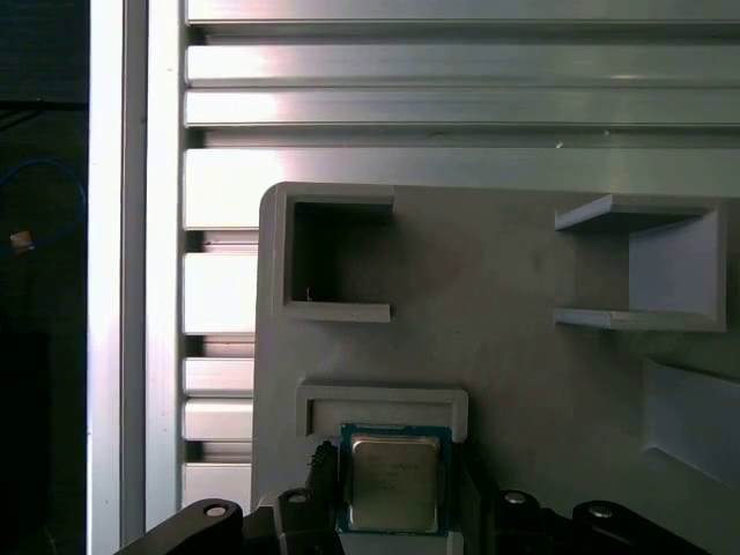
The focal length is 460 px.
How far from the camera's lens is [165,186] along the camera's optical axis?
0.572ft

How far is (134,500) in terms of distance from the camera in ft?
0.569

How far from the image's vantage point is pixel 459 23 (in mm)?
174

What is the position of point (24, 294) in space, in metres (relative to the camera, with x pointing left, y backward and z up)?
(0.786, -1.028, -0.025)

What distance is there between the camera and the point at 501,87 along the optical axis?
0.173 m

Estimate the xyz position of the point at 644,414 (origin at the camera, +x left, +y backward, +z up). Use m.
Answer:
(-0.099, -0.164, -0.047)

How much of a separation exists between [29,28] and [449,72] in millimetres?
1296

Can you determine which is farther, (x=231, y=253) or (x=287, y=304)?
(x=231, y=253)

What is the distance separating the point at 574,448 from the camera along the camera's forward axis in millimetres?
164

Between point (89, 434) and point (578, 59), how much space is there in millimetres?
236

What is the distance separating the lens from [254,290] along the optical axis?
17.2 cm

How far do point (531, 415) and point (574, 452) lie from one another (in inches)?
0.81

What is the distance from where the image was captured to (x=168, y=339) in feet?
0.569

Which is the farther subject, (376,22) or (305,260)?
(376,22)

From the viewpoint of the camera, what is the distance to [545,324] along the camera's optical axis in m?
0.165

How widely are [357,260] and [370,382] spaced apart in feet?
0.144

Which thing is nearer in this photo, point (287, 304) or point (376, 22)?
point (287, 304)

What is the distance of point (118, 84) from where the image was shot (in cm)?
17.5

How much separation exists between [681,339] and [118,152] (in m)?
0.222

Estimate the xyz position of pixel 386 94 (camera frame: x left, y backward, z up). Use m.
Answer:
(-0.006, -0.174, 0.072)

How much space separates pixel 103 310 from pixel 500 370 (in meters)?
0.151
